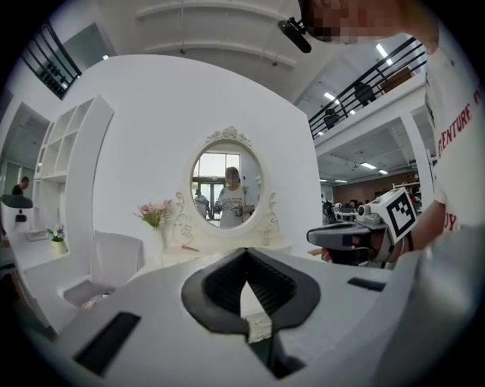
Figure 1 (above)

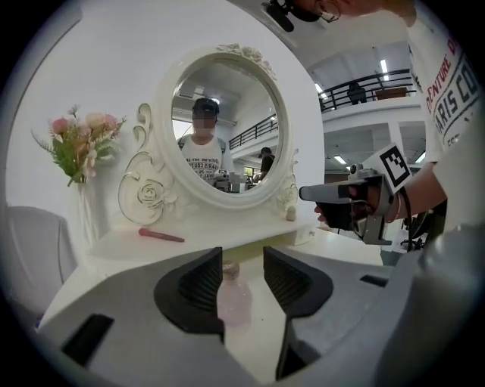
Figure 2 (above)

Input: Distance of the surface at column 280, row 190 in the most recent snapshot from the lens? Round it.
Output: Roughly 0.5 m
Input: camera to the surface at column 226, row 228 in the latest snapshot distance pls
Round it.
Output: Roughly 0.3 m
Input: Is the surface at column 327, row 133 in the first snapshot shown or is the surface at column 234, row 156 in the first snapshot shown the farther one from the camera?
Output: The surface at column 327, row 133 in the first snapshot shown
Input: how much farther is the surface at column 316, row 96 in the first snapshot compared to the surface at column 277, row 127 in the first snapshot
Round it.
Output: Roughly 1.8 m
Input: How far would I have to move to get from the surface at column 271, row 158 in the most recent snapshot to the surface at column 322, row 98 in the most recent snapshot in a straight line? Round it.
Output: Roughly 3.9 m
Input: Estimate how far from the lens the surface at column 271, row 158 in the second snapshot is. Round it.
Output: Roughly 0.5 m
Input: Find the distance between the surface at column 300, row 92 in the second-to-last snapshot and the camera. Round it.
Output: Roughly 2.7 m
